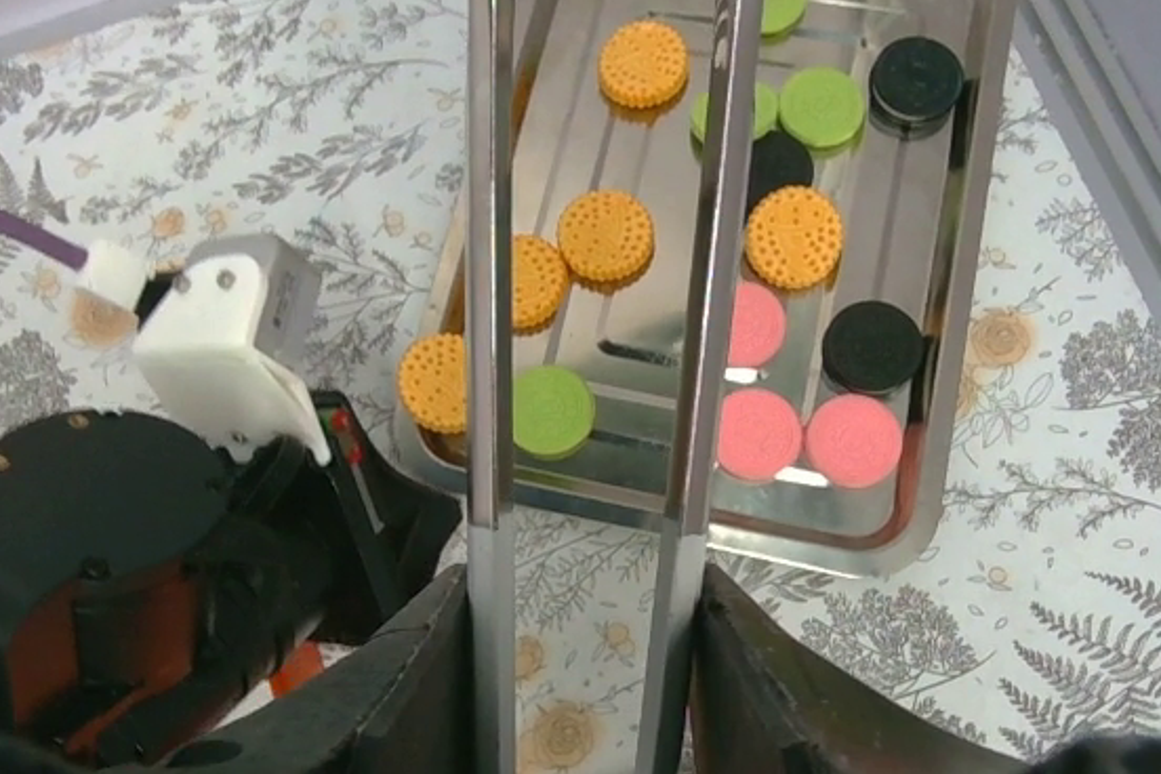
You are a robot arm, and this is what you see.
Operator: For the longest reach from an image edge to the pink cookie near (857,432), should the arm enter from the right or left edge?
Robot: left
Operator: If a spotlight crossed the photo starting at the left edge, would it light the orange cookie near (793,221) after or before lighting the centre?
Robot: after
